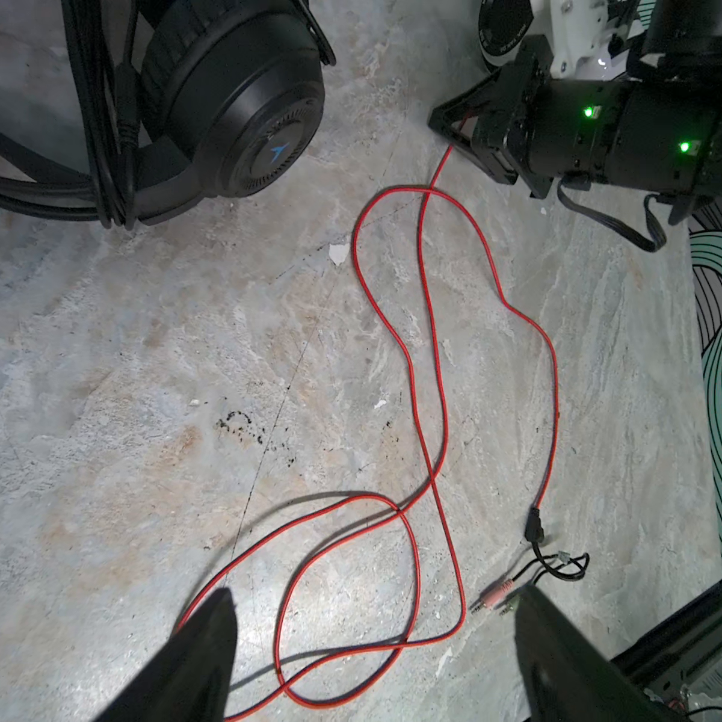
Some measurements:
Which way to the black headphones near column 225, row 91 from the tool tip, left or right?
The answer is left.

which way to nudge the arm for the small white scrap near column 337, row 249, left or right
I'm going with left.

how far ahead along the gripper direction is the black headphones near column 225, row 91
It's 0.158 m.

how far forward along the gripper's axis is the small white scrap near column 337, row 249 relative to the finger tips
About 0.252 m along the axis.

